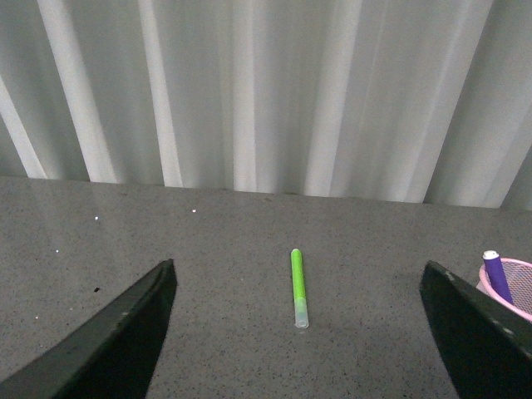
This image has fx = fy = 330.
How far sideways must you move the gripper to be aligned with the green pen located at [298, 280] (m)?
Roughly 0.035 m right.
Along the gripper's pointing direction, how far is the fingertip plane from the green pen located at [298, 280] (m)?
Still 0.265 m.
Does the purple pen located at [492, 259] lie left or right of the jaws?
Pretty sure it's right.
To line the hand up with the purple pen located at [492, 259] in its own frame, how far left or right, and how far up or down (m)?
The sideways and vertical offset from the gripper's axis to the purple pen located at [492, 259] is 0.234 m right and 0.158 m down.
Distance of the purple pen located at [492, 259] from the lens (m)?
The camera is 0.352 m from the purple pen located at [492, 259].
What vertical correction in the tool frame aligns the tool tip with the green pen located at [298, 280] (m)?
For the arm to point straight at the green pen located at [298, 280], its up/down shift in the tool frame is 0.249 m down.
